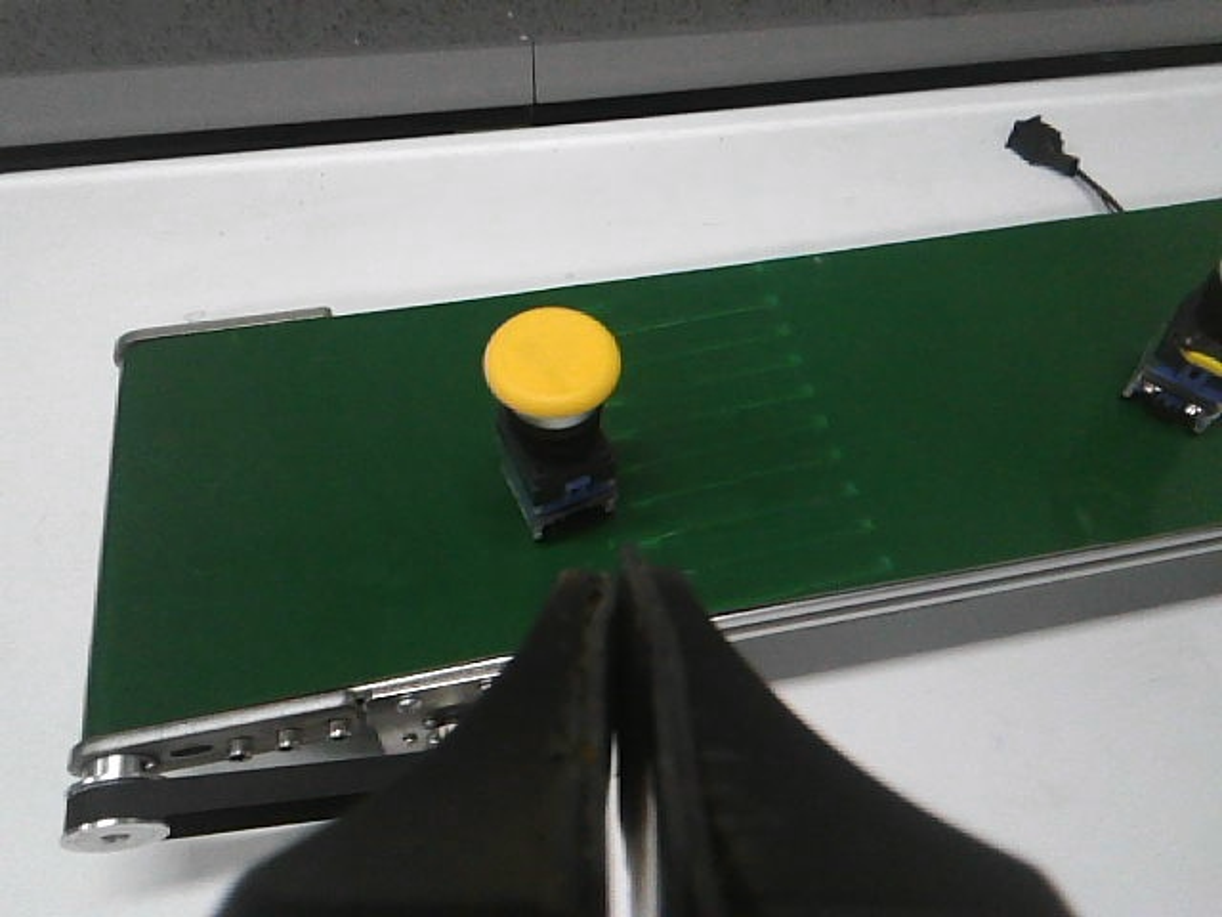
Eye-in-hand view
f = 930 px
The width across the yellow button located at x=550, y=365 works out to 0.04 meters.
